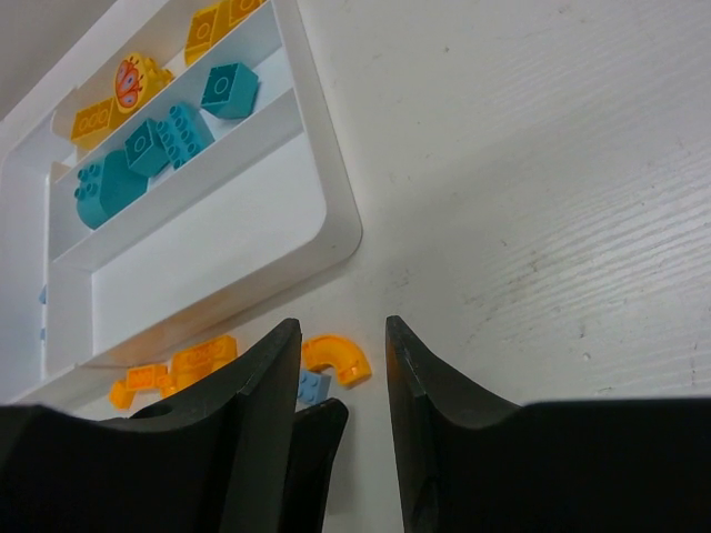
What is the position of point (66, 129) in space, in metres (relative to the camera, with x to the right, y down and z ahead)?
(-0.278, -0.134, 0.413)

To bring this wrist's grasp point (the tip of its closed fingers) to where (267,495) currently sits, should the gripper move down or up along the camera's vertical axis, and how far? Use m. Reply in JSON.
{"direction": "down", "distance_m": 0.029}

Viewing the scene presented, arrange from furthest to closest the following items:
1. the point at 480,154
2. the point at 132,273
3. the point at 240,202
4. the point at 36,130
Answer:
the point at 36,130
the point at 132,273
the point at 240,202
the point at 480,154

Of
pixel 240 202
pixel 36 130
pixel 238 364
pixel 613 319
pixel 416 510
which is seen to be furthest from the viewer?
pixel 36 130

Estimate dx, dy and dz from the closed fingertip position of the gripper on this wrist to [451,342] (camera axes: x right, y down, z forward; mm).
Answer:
(50, 16, 61)

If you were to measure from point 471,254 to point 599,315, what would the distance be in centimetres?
6.2

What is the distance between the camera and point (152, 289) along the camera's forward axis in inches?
13.14

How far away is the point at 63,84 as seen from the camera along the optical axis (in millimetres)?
514

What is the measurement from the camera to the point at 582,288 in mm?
185

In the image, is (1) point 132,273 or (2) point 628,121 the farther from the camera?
(1) point 132,273

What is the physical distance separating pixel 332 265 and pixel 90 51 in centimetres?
45.0

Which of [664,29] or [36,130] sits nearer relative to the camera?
[664,29]

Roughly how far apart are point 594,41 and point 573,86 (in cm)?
2.3

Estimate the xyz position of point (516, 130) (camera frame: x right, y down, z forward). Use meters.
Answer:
(0.078, -0.069, 0.215)

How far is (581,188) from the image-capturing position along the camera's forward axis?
19.4cm

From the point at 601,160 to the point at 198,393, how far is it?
0.623 feet

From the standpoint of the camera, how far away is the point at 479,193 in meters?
0.22

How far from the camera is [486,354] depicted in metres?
0.20

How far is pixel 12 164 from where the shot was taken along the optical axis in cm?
44.8

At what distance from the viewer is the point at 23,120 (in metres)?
0.56

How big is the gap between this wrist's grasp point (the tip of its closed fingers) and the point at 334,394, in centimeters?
10.0

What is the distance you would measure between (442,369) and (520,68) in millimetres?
187

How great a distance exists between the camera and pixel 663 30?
7.49 inches

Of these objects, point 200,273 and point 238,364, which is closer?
point 238,364

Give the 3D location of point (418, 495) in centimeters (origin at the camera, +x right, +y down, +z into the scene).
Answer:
(0.9, 3.5, 6.8)

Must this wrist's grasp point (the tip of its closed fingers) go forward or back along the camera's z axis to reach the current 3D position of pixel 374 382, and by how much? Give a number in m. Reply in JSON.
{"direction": "forward", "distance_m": 0.077}

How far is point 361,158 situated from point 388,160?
0.060ft
